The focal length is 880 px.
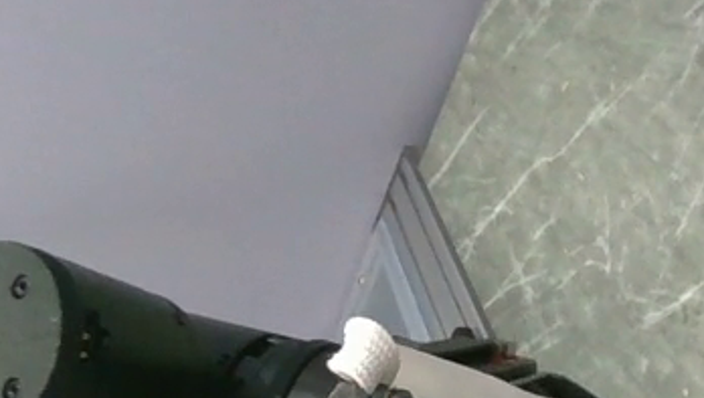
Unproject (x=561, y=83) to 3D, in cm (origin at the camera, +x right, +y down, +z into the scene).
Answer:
(13.3, -7.2, 55.9)

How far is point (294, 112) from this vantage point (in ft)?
2.37

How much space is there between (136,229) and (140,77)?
14.4 cm

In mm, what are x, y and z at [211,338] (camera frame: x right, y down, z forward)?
(-44, 44, 279)

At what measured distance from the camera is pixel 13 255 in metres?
0.24

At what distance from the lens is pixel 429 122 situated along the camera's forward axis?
761 millimetres

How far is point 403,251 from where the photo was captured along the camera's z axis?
75.3cm

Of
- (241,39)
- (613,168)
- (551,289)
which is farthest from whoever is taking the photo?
(241,39)

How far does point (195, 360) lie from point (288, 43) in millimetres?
452

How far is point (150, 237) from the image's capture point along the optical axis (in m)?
0.77

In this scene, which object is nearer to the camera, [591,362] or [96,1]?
[591,362]

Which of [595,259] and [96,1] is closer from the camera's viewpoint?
[595,259]

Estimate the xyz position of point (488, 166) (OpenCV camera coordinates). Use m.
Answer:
(0.100, -0.023, 0.638)

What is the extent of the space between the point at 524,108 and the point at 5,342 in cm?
43.8

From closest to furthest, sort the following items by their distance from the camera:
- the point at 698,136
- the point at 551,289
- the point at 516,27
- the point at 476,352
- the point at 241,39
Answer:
the point at 476,352 < the point at 698,136 < the point at 551,289 < the point at 516,27 < the point at 241,39

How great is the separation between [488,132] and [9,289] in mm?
458

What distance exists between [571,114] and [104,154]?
36.7 centimetres

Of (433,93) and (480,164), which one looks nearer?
(480,164)

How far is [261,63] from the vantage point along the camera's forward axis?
27.14 inches

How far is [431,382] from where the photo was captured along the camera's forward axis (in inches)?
8.61

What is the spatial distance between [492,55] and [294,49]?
0.496 feet

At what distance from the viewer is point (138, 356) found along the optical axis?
240mm

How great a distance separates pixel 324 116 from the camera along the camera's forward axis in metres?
0.73
